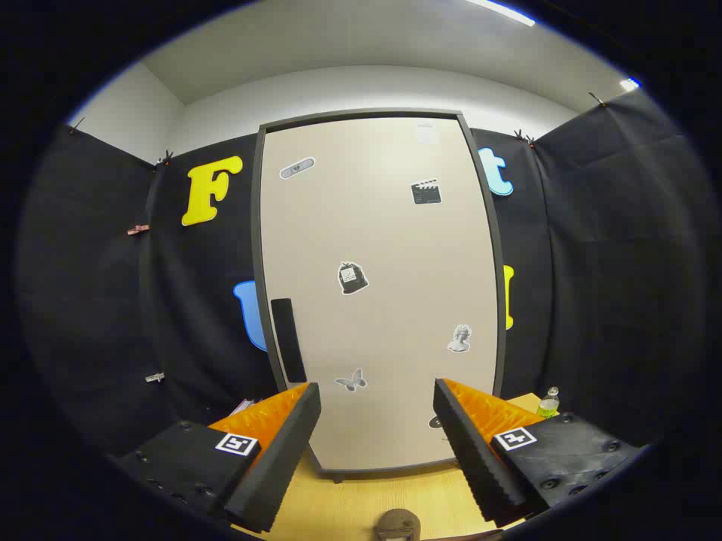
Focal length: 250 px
The surface at <177, 260> is at a depth of 805 millimeters.
As far as I can tell, the surface at <547, 190> is 809 millimeters from the camera.
The z-distance from the camera to the surface at <455, 375> is 369 millimeters.
The distance between the lens and the surface at <545, 316> is 811 millimeters.
Comparing the surface at <265, 168> and the surface at <567, 165>, the smaller distance from the camera belongs to the surface at <265, 168>.
